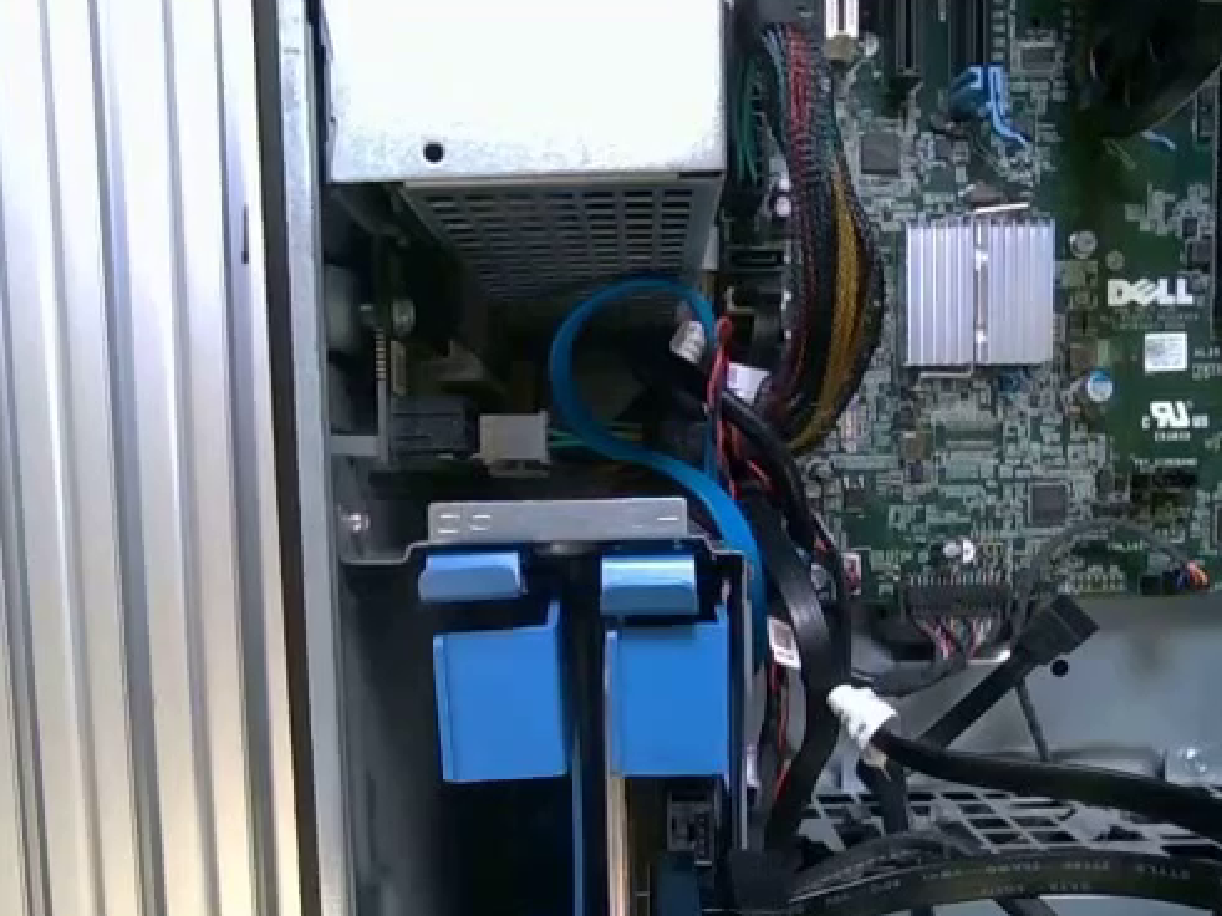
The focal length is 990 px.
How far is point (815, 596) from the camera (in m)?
0.206
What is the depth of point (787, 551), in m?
0.212
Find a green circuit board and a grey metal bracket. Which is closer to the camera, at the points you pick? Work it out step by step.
Green circuit board: pixel (1156, 309), depth ≈ 29.4 cm
Grey metal bracket: pixel (561, 516), depth ≈ 16.6 cm
Depths: 16.6 < 29.4
Closer to the camera: grey metal bracket
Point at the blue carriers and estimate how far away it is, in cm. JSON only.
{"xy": [668, 698], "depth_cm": 16.9}
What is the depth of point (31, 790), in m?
0.326
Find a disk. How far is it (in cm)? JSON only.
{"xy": [628, 817], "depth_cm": 17.7}
